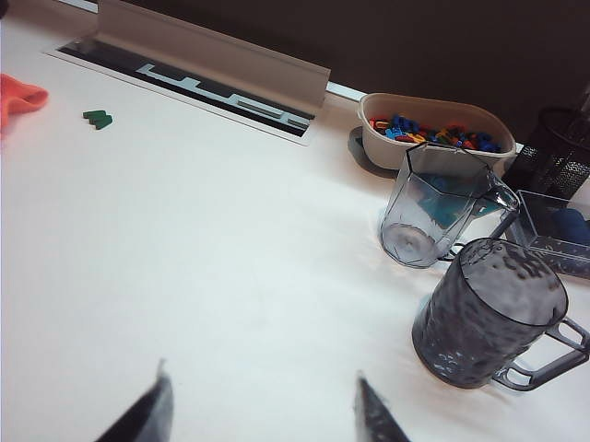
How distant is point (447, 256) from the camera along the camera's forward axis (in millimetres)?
416

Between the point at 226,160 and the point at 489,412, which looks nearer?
the point at 489,412

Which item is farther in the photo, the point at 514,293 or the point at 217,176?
the point at 217,176

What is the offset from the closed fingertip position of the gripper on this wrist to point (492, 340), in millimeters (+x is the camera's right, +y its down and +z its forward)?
(139, 45, 190)

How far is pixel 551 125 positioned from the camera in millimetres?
498

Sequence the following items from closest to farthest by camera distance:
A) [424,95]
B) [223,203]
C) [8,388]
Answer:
[8,388] < [223,203] < [424,95]

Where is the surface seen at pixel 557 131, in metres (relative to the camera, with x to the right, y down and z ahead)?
(0.302, -0.104, 0.495)

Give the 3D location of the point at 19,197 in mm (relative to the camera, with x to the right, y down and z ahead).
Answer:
(-262, -21, 394)

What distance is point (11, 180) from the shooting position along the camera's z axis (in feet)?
1.336

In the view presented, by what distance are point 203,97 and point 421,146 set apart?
12.90 inches

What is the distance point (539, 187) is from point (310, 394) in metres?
0.392

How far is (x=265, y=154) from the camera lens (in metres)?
0.508

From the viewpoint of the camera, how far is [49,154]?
443 mm

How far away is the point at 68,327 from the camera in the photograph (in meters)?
0.314

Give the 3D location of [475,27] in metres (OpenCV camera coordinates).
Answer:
(0.210, -0.231, 0.505)

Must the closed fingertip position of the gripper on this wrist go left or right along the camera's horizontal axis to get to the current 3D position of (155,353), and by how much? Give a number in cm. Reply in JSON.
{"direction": "left", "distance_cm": 9.8}

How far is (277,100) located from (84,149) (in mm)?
268

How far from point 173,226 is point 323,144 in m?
0.233

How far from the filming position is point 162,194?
1.408 ft

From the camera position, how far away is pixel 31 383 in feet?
0.925

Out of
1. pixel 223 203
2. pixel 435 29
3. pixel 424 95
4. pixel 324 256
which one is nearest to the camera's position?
pixel 324 256

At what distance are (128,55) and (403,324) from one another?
543 mm

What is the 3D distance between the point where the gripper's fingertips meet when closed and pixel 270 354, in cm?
24.1

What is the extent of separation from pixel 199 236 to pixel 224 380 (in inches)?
5.64

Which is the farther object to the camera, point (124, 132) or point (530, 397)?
point (124, 132)

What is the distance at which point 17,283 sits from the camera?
13.06 inches

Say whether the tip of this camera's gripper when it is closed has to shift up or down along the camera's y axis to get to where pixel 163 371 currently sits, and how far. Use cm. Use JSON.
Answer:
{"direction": "down", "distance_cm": 7.2}
